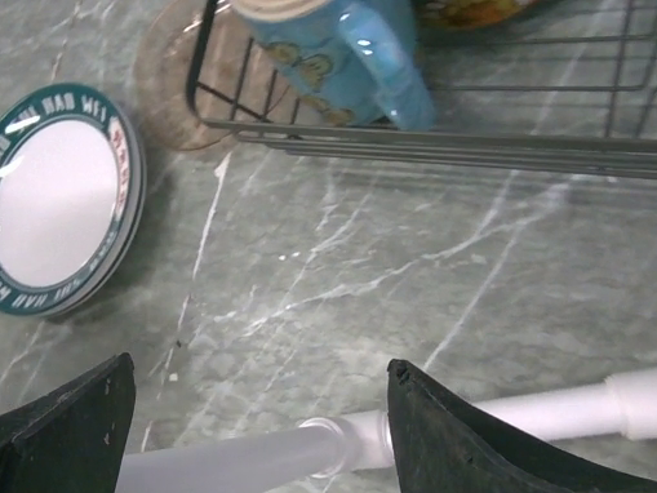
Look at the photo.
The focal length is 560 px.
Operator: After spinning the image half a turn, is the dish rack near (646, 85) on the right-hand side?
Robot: No.
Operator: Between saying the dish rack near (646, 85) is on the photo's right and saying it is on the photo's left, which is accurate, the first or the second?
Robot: The first.
